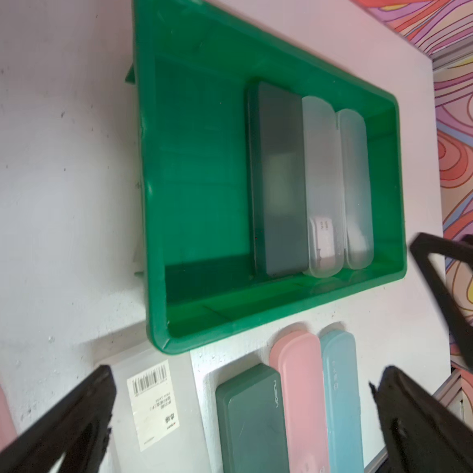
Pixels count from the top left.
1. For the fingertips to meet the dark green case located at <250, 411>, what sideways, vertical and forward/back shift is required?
right 6 mm, then down 189 mm, then forward 103 mm
